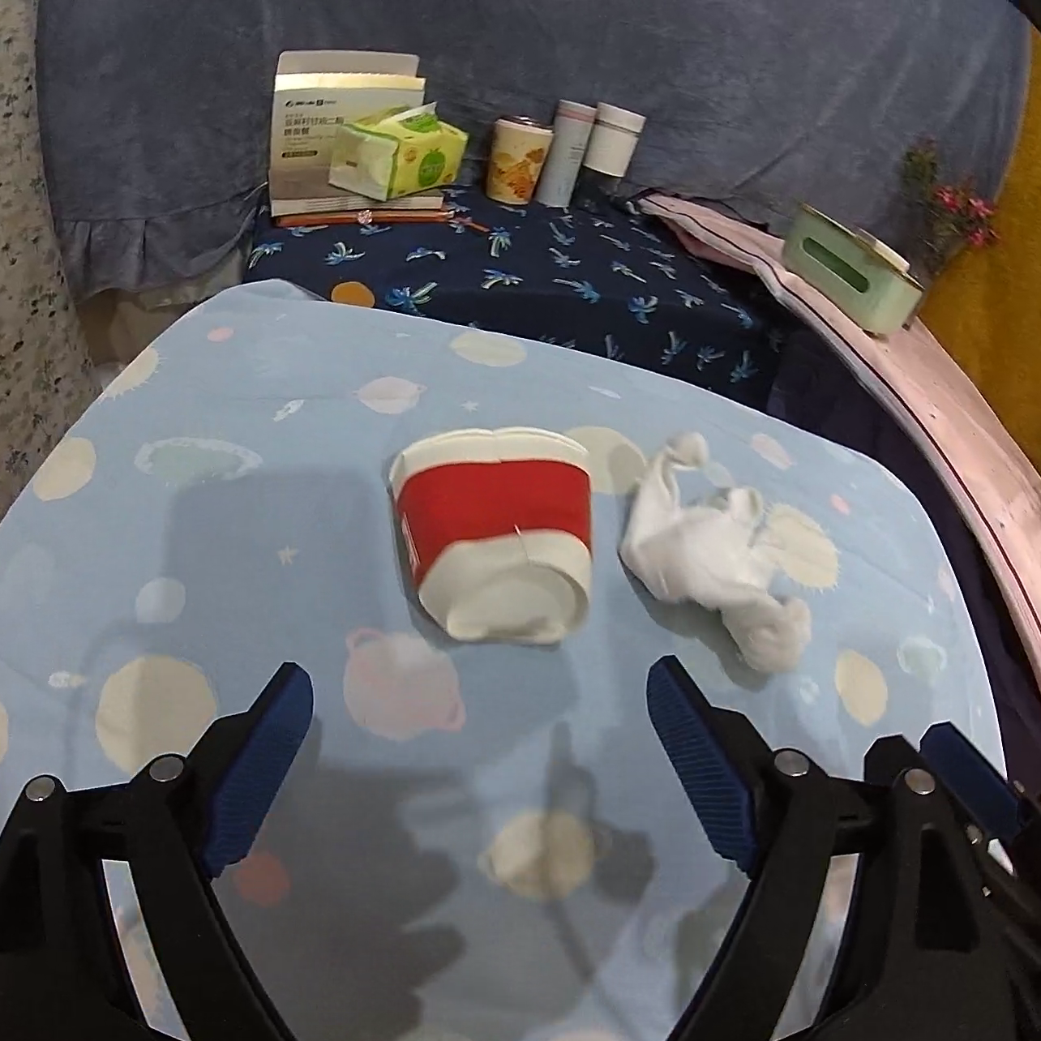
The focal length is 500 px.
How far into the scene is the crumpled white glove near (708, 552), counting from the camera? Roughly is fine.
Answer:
20 centimeters
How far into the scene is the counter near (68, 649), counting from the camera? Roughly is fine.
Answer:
15 centimeters
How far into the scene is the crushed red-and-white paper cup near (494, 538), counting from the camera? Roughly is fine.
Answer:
17 centimeters
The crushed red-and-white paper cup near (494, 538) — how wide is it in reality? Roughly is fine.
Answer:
7 centimeters
